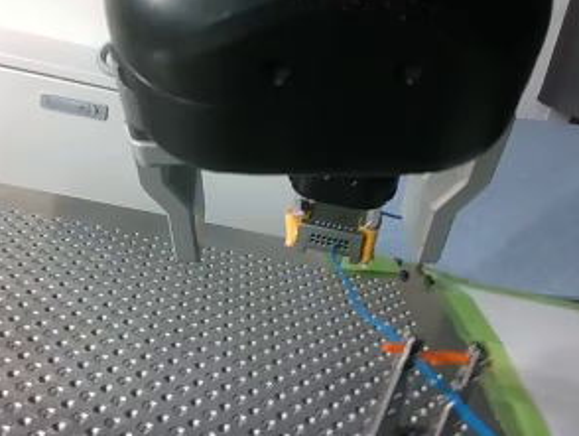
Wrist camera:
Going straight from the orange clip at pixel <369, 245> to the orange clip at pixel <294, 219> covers 5.5 cm.
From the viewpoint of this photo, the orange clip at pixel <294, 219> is 42.1 cm away.
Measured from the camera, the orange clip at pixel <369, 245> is 41.6 cm away.
